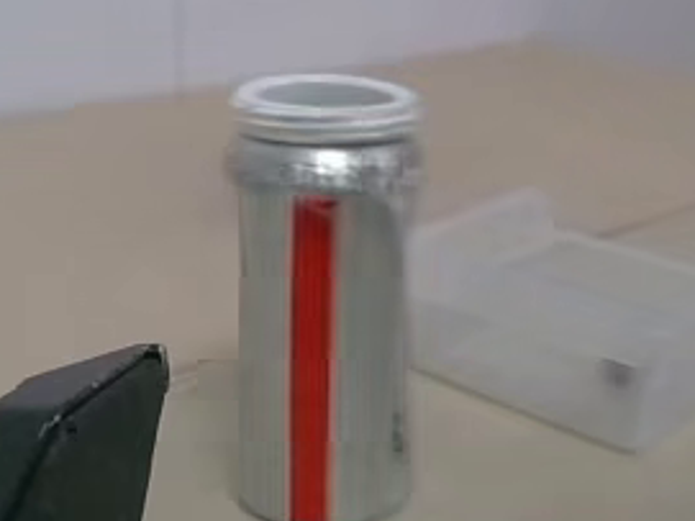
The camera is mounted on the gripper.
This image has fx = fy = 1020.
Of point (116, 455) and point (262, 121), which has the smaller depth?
Point (116, 455)
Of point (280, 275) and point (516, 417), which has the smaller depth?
Point (280, 275)
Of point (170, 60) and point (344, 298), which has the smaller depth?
Point (344, 298)
